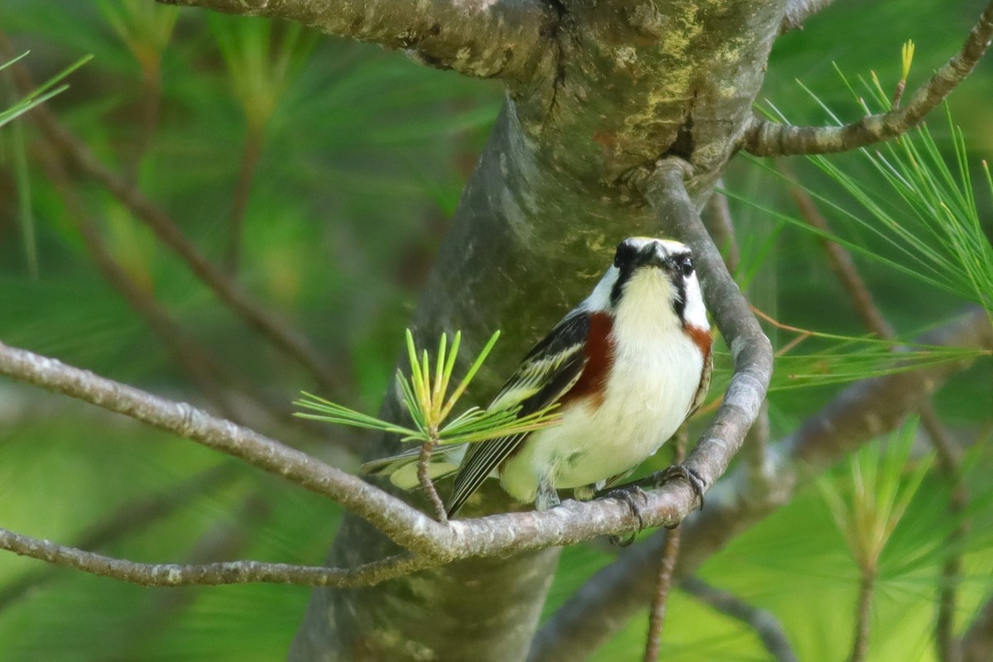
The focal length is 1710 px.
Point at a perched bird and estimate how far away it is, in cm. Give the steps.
Pixel: (595, 386)
Edges: (448, 514), (699, 288)
Apparent span = sqrt((699 - 448)^2 + (514 - 288)^2) = 338 px
Physical span: about 8.5 cm
Depth = focal length * physical span / apparent span = 1710 * 8.5 / 338 = 43.0 cm
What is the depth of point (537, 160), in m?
0.403
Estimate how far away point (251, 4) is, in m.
0.345
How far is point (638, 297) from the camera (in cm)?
44.4
